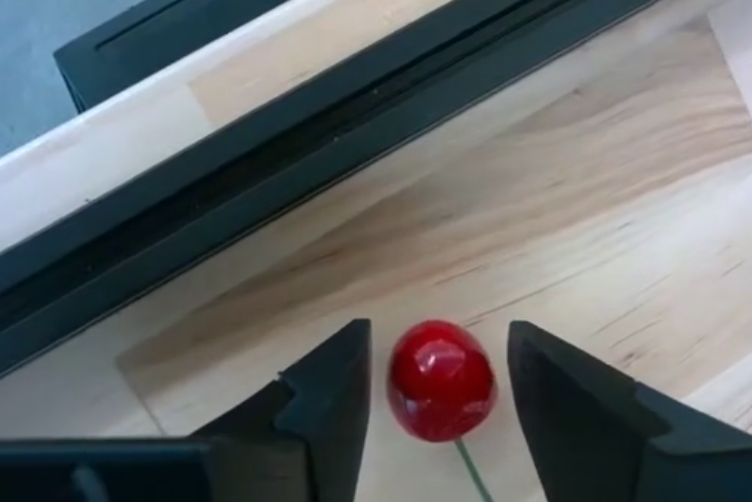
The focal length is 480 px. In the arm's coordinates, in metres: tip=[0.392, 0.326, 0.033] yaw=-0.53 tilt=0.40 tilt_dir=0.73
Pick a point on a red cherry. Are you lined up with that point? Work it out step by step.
Red cherry: at (441, 381)
Spot straight below the gripper: (442, 340)
Error right in the picture ≈ -0.001 m
Error up in the picture ≈ -0.008 m
Picture right, in the arm's axes = (cos(yaw), sin(yaw)) = (cos(-0.53), sin(-0.53)) = (0.863, -0.506)
Picture up, in the arm's axes = (-sin(yaw), cos(yaw)) = (0.506, 0.863)
Move = error right × picture right + error up × picture up = -0.001 × (0.863, -0.506) + (-0.008) × (0.506, 0.863) = (-0.005, -0.006) m
New position = tip + move = (0.392, 0.326) + (-0.005, -0.006) = (0.387, 0.320) m
Length of the move = √((-0.005)² + (-0.006)²) = 0.008 m
Lined up (within 0.02 m)? 0.008 < 0.02, so yes
